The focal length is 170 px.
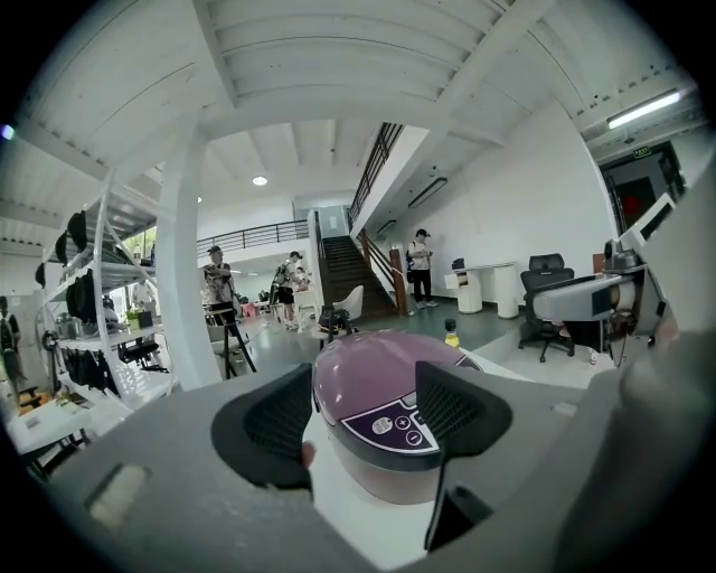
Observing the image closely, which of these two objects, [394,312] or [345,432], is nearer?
[345,432]

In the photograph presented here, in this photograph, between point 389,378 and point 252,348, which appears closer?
point 389,378

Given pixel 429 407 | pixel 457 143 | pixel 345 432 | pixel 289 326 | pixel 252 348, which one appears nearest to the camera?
pixel 429 407

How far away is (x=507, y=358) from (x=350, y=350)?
2104 mm

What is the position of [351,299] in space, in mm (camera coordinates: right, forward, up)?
(-78, 1535, -164)

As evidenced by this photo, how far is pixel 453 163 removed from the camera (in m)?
2.334

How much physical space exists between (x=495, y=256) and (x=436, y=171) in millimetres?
1808

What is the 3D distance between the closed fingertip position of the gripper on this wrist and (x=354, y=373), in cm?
15.1

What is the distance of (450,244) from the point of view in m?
3.210

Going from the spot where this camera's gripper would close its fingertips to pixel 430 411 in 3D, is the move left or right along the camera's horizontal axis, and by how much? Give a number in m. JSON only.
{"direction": "right", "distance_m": 0.029}

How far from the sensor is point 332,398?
0.196m

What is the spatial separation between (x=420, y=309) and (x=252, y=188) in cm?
685.5

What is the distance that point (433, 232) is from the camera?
144.23 inches

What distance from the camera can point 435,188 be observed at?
2595mm

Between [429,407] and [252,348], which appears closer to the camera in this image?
[429,407]

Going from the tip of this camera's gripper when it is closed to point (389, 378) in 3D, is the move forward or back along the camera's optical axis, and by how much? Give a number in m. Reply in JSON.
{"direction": "forward", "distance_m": 0.098}

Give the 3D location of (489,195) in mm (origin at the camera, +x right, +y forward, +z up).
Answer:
(2003, 2067, 1342)

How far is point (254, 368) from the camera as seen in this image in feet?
4.254

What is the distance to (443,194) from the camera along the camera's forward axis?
3.052 metres

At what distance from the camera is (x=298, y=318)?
299.6 cm

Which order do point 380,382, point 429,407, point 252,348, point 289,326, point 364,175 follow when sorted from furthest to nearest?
point 364,175 → point 289,326 → point 252,348 → point 380,382 → point 429,407

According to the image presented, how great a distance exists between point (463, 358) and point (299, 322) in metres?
3.122

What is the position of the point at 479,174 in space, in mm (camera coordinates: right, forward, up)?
(1925, 2113, 1743)

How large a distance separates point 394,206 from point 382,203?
89.2cm

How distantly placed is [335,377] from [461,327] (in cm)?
227.8

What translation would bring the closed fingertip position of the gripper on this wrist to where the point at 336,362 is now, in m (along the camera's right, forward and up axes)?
(-0.050, 0.164, -0.087)

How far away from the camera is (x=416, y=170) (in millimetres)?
2560
